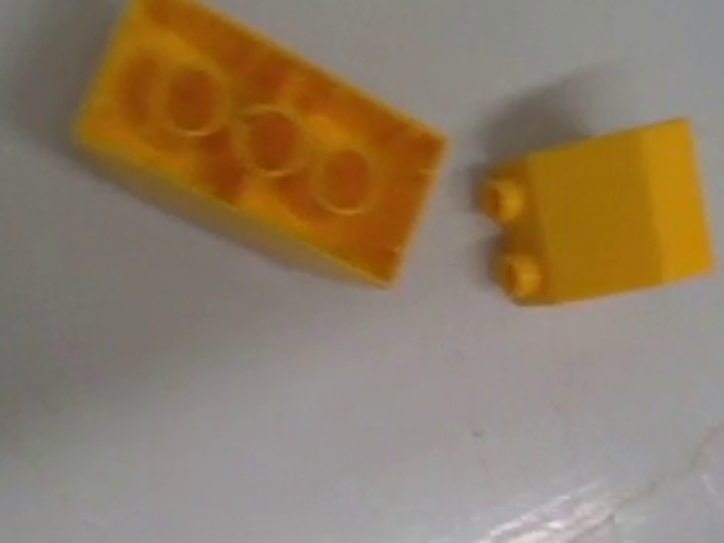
**Question:** Estimate the physical length of the long yellow-orange lego from the picture.
**Answer:** around 2.5 in

**Question:** narrower than 2 in, the long yellow-orange lego? Answer yes or no.
**Answer:** yes

